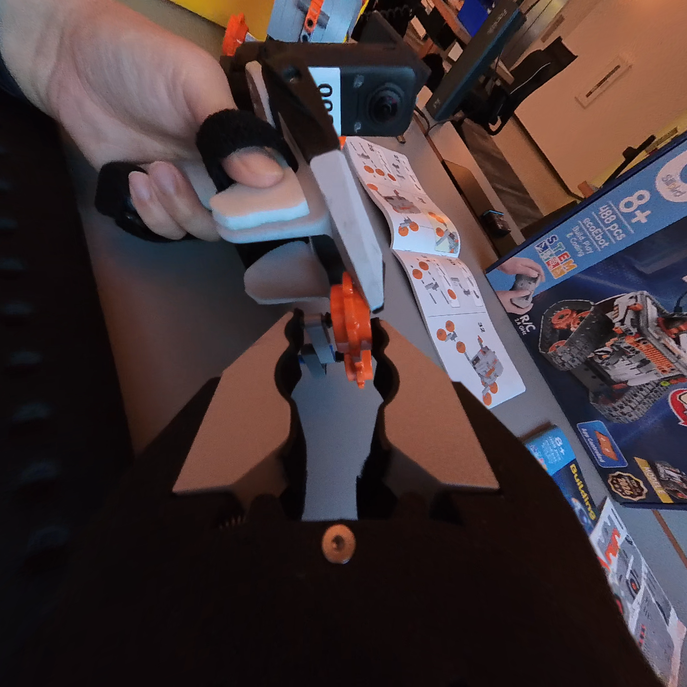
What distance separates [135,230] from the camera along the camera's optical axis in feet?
0.515

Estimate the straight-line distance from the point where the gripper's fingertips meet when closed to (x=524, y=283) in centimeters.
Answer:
32.1

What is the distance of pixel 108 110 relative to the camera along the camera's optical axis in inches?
5.32

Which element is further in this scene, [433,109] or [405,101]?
[433,109]

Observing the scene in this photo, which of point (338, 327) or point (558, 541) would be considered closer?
point (558, 541)

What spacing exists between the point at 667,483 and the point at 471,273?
294mm

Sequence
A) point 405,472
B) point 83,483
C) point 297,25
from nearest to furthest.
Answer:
point 405,472 < point 83,483 < point 297,25

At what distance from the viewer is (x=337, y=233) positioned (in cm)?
11.2

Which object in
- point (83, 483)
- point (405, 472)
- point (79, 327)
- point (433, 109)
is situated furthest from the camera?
point (433, 109)

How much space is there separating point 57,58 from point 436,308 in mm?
295

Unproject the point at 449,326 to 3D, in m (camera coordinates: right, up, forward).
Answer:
(0.111, 0.018, 0.301)

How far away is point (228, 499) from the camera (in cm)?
6.2

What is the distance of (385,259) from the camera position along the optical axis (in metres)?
0.296

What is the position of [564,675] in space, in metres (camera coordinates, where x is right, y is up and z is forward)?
(0.029, -0.043, 0.037)

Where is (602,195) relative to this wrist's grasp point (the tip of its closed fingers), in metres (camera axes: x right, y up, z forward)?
(0.271, 0.140, 0.146)

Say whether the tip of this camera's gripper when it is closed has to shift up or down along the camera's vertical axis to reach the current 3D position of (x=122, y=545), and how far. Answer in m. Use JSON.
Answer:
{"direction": "down", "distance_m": 0.051}

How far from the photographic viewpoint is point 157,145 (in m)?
0.147

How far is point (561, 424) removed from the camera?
13.46 inches

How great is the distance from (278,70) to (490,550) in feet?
0.552

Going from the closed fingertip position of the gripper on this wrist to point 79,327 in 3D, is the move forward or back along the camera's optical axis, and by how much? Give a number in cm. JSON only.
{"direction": "back", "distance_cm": 2.9}

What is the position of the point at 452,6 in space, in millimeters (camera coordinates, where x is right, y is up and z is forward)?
(674, 2086, 1783)

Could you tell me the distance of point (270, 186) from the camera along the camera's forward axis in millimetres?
117

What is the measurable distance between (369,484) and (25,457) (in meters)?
0.157

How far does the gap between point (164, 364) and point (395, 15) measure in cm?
269.6

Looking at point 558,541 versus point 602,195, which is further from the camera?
point 602,195

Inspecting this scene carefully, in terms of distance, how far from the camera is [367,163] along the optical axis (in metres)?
0.356

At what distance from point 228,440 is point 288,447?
0.016 metres
